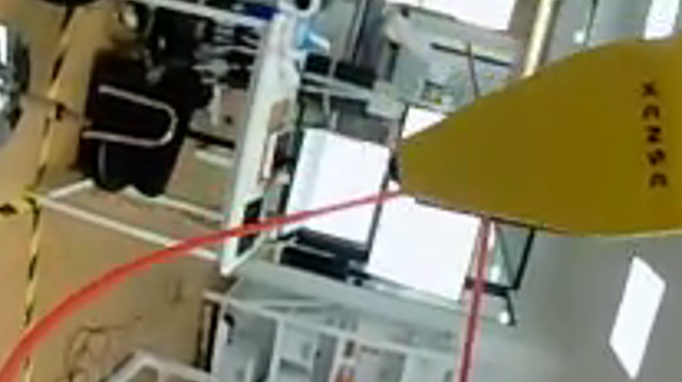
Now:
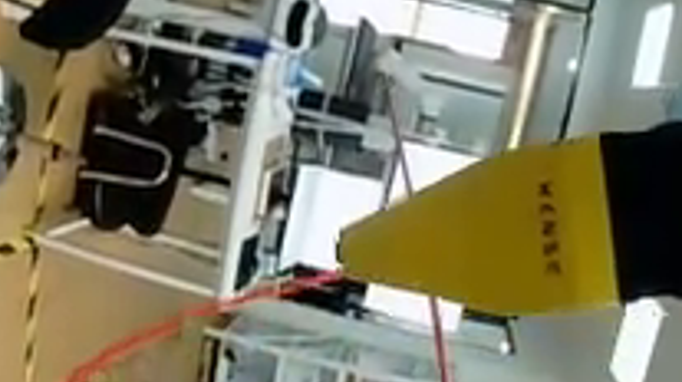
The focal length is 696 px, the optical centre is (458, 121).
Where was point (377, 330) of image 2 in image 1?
[376, 298]
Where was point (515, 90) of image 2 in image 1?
[521, 60]
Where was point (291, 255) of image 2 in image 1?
[294, 219]
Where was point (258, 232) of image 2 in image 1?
[262, 195]
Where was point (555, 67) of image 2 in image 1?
[561, 39]
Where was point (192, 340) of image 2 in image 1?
[191, 304]
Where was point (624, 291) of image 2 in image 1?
out of view
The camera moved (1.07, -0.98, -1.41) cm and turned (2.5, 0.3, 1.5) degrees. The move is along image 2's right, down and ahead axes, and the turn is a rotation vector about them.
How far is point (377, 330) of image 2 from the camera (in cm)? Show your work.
Match in image 1: (376, 298)
Lens distortion: too large to triangulate
Depth by eye ≈ 506.8 cm
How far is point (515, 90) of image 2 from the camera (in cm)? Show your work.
Match in image 1: (521, 60)
Lens distortion: small
With the camera's turn undone = (521, 60) rotated by (-2.5, -0.3, -1.5) degrees = (516, 89)
Parallax in x = 516 − 515 = 1 px, too small to triangulate
Depth by eye ≈ 624.9 cm
